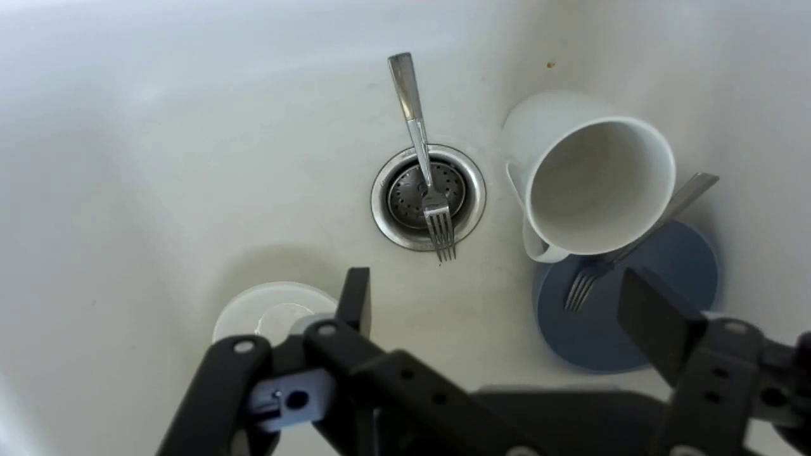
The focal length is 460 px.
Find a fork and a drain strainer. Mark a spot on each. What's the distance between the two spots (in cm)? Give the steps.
Fork: pixel (401, 64), depth ~ 39.2 cm
Drain strainer: pixel (409, 189), depth ~ 45.1 cm
Offset across the image ~ 10.0 cm
Depth offset = 45.1 - 39.2 = 5.9 cm
Distance = sqrt(offset across the image**2 + depth offset**2) = sqrt(10.0**2 + 5.9**2) = 11.6 cm
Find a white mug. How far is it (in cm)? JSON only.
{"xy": [590, 156], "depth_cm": 39.7}
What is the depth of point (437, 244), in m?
0.474
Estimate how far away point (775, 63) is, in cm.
40.1
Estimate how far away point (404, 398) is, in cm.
8.5
